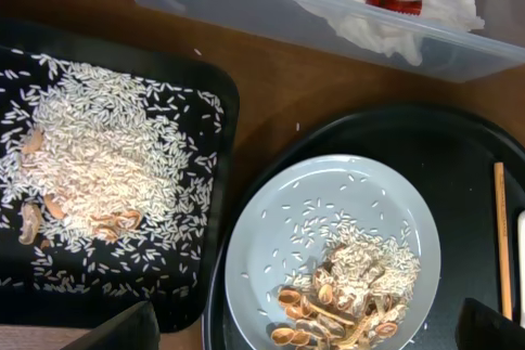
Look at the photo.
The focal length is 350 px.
### Pulling the shallow black tray at [435, 142] to centre it in the picture: is the leading edge its right or left side?
Left

### To drag the chopstick at [500, 199] toward the centre of the photo, which way should it be pulled, right or left?
Left

### Is the claim 'the shallow black tray at [435, 142] is not on the right side of the photo' correct?
No

### If the left and right halves of the photo were swapped, would the part of the white plate at [346, 182] end up in the left half?
Yes

